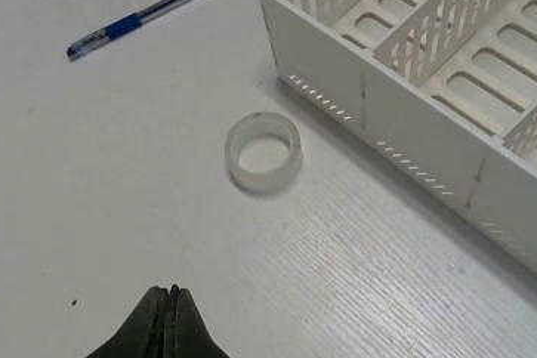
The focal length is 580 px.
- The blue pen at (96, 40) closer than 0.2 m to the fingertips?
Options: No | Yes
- No
